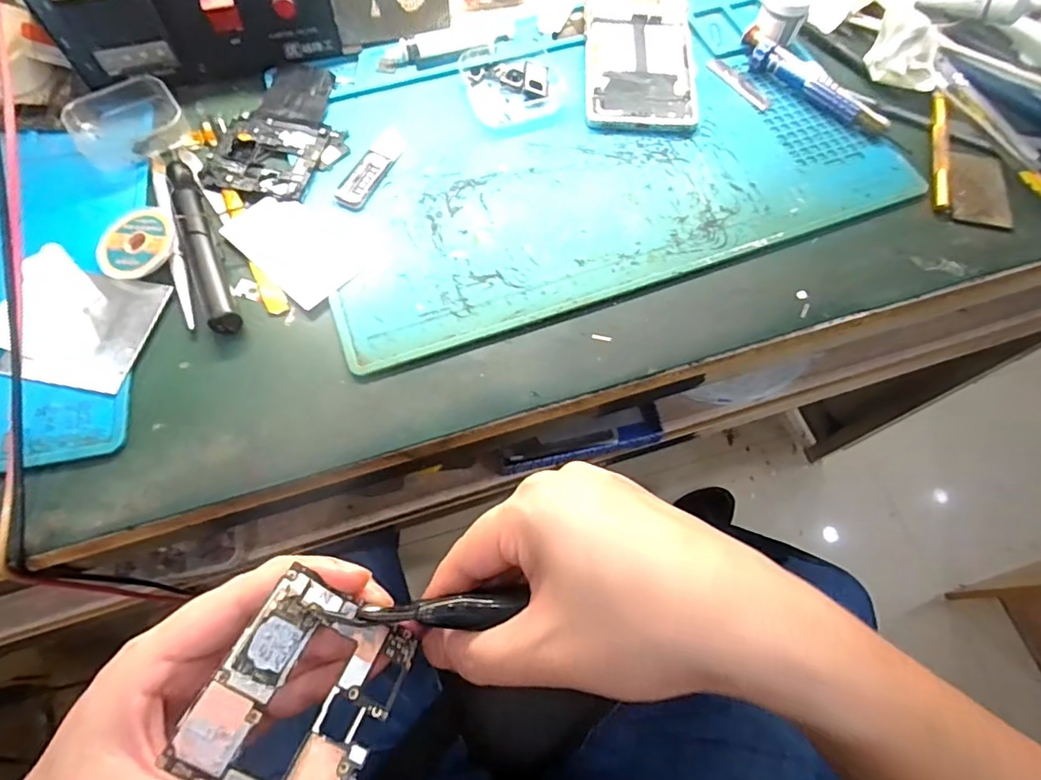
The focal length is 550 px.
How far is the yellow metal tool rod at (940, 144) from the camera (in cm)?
36.4
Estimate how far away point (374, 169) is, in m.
0.344
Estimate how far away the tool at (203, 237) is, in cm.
31.4
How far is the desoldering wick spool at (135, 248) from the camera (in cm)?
31.0
